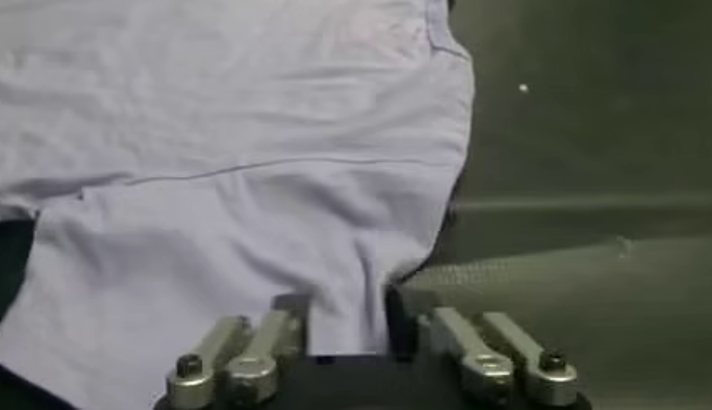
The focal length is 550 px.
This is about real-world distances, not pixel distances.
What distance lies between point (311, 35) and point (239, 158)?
0.474 ft

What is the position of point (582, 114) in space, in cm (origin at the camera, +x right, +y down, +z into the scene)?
(13.3, -5.4, 33.0)

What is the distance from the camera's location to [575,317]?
0.235 metres

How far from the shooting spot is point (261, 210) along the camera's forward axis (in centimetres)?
27.2

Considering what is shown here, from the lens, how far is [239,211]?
272 mm

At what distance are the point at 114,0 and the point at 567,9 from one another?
1.225ft

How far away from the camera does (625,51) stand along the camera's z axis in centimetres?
37.7

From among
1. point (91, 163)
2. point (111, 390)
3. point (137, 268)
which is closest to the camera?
point (111, 390)

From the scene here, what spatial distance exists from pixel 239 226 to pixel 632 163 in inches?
8.22

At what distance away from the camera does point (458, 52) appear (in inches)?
14.90

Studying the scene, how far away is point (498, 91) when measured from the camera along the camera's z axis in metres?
0.348

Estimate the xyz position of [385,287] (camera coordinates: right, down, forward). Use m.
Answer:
(0.013, 0.037, 0.258)

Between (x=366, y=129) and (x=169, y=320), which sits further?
(x=366, y=129)

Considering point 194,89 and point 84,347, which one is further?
point 194,89

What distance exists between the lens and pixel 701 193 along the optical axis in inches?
11.17

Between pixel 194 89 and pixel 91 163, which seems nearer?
pixel 91 163

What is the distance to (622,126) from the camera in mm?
321

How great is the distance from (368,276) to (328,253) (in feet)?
0.068

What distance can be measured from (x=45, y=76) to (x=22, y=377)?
0.241m

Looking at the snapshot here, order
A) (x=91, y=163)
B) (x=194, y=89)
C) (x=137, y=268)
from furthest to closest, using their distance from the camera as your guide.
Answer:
(x=194, y=89) → (x=91, y=163) → (x=137, y=268)

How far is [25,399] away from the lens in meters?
0.213

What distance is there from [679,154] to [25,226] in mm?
348

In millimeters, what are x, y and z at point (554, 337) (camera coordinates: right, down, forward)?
(79, 53, 229)
